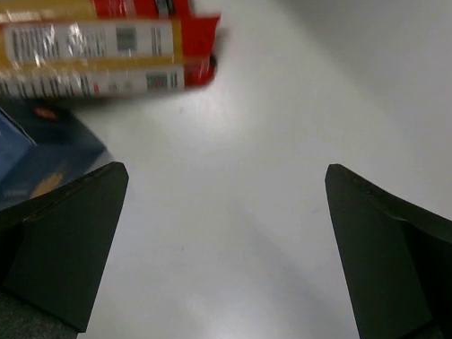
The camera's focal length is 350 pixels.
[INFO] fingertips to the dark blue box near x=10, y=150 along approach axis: 85 mm
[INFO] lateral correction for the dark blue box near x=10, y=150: Left
